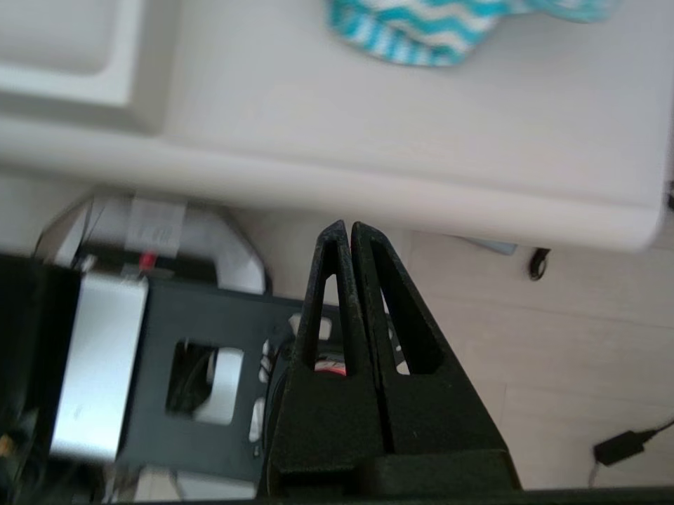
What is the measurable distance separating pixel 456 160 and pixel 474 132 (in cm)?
2.6

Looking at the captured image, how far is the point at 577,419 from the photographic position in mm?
1190

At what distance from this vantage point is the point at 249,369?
1.243ft

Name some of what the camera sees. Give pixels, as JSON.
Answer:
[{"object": "towel", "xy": [431, 29]}]

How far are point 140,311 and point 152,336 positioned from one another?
24 mm

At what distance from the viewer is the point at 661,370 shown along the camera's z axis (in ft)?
3.862

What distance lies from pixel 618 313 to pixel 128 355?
1203mm

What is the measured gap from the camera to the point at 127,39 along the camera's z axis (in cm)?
28.6

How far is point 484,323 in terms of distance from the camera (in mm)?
1177

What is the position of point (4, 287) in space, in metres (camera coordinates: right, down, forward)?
(-0.260, 0.028, 0.338)

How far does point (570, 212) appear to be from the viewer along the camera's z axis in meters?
0.341

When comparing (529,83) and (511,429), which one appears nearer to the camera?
(529,83)

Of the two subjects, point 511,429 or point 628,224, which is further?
point 511,429

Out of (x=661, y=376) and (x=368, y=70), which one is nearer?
(x=368, y=70)

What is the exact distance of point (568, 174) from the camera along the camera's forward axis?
34.2 cm

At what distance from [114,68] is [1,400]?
28.3cm

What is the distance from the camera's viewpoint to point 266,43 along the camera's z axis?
13.55 inches

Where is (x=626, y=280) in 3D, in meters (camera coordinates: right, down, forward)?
(0.736, 0.073, 1.163)
